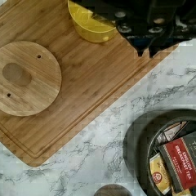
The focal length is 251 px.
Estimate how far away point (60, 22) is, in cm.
51.1
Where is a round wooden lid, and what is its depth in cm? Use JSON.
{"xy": [23, 77], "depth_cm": 42.5}
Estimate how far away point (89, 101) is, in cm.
50.5
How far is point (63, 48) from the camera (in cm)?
50.8
